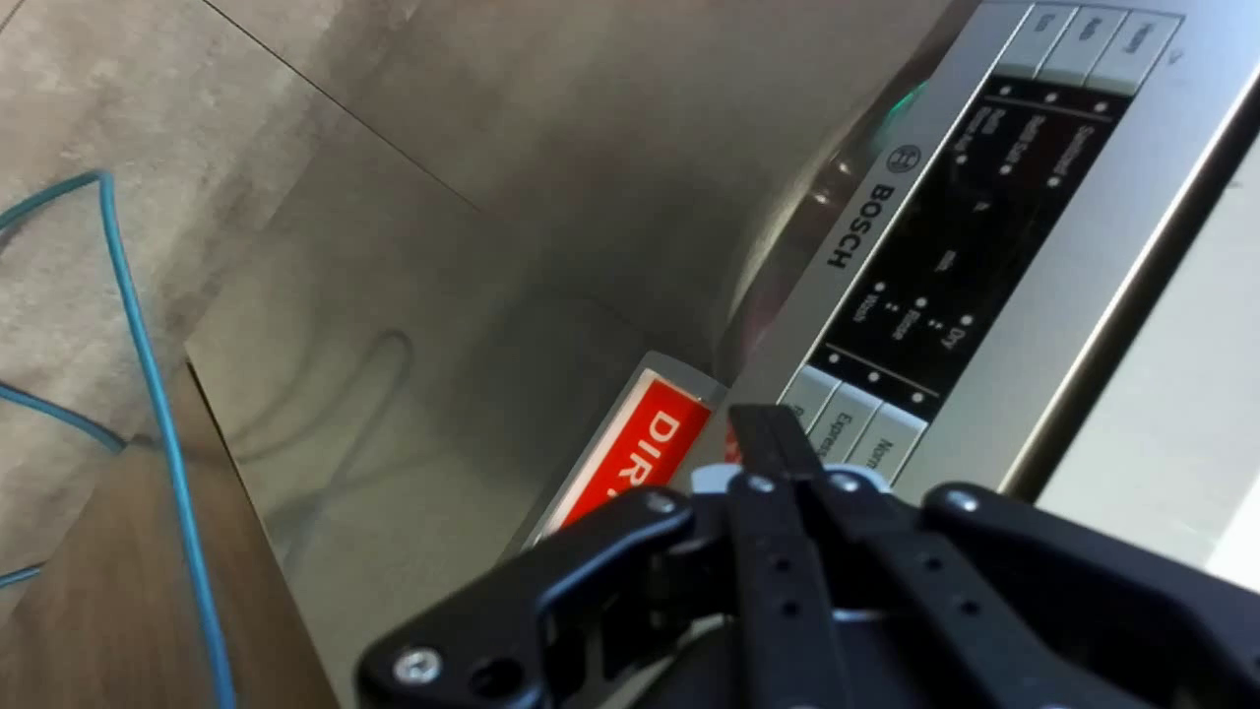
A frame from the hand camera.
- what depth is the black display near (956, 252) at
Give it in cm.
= 23.6
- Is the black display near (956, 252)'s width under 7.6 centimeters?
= yep
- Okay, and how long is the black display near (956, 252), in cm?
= 12.1
